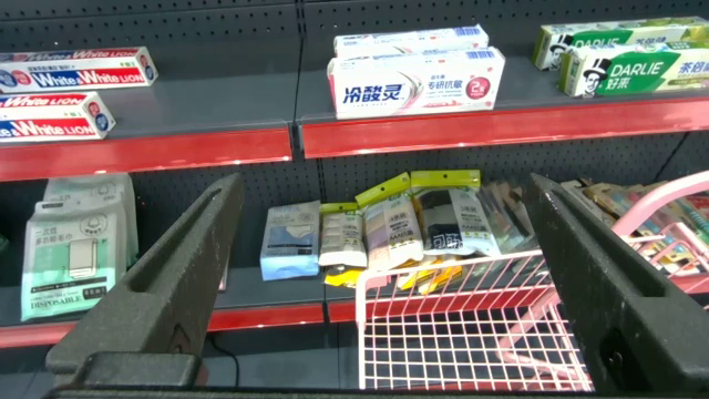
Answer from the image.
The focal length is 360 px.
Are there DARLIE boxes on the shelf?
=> Yes, green and white DARLIE boxes are on the upper shelf.
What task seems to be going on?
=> A gripper seems to be picking store items from shelves, with a shopping cart nearby.
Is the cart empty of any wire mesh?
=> No, it has wire mesh.
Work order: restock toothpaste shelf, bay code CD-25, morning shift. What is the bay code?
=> CD-25
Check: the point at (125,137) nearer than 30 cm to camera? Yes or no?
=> No
